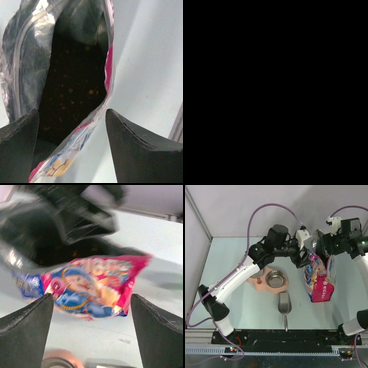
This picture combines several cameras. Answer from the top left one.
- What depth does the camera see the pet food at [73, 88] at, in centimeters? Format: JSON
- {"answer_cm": 32.2}
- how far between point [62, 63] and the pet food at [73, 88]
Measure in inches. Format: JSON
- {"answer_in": 2.1}
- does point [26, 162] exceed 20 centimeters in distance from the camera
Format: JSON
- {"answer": false}
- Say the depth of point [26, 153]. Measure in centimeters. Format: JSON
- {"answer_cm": 10.4}
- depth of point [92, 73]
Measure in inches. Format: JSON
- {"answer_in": 12.7}
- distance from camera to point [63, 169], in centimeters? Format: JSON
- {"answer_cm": 28.5}
